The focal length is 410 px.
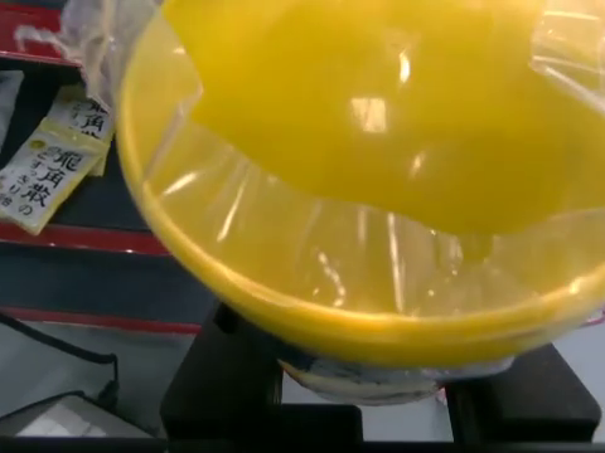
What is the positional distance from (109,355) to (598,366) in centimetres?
130.9

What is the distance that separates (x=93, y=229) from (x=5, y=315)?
0.535 metres

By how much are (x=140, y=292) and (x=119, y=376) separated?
0.216 meters

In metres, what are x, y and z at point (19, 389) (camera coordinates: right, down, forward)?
(-0.680, 0.394, 1.030)

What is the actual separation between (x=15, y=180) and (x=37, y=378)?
598mm

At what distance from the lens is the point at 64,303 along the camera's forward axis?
1013 millimetres

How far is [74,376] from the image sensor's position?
1.043 metres

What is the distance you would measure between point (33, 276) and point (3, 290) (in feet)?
0.228

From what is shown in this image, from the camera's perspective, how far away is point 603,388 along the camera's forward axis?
1.099 meters

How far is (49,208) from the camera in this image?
0.671 m

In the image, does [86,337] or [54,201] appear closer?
[54,201]

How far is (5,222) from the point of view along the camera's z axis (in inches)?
26.69

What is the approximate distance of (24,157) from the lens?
708 millimetres

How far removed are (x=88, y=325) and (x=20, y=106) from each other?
1.695 feet

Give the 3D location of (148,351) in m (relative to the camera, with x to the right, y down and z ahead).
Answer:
(-0.387, 0.317, 1.064)

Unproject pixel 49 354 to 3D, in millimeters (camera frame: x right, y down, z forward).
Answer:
(-628, 319, 1061)

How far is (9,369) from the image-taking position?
104.7 cm

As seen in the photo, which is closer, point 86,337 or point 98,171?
point 98,171

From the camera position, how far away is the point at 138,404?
1.017m

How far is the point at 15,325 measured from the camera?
1.074 meters
